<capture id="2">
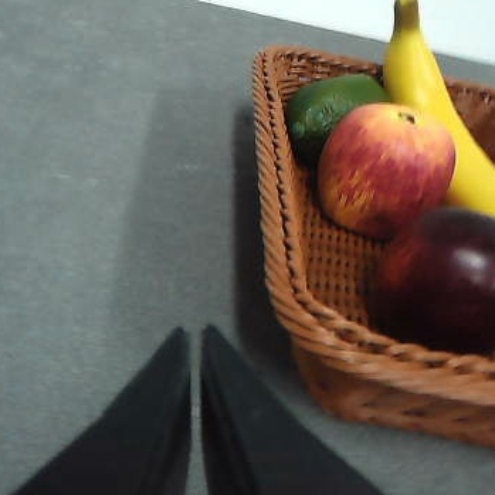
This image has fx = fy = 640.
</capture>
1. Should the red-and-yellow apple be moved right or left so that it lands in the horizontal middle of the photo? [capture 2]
left
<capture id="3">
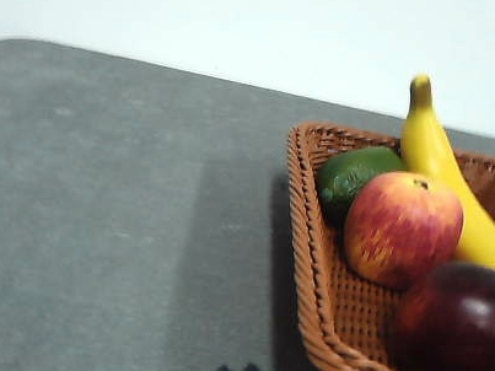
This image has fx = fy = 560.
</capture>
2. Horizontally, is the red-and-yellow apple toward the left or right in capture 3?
right
